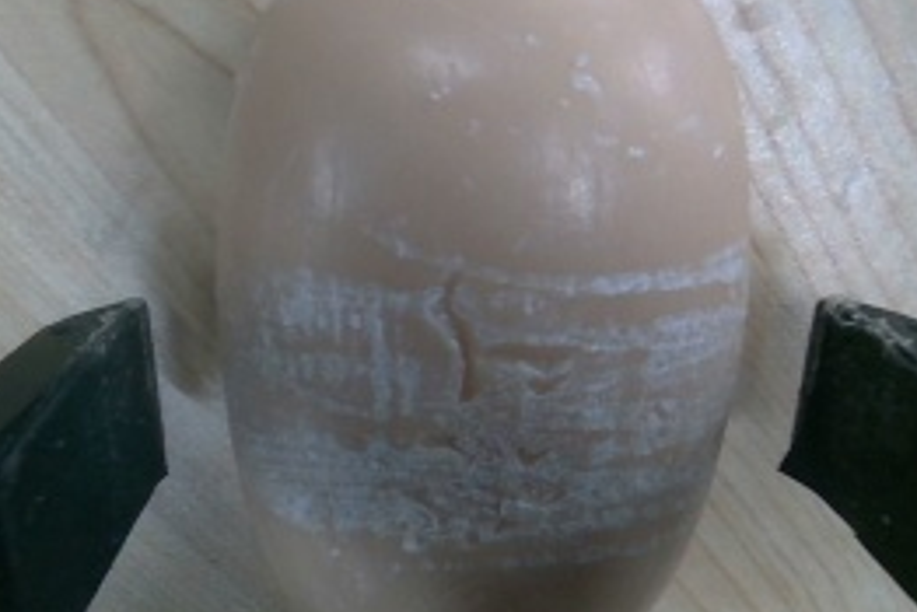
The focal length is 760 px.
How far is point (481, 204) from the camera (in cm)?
6.1
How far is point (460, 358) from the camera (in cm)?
6.5
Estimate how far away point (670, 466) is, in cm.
7.2
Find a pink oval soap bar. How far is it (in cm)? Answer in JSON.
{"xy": [481, 260], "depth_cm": 6.2}
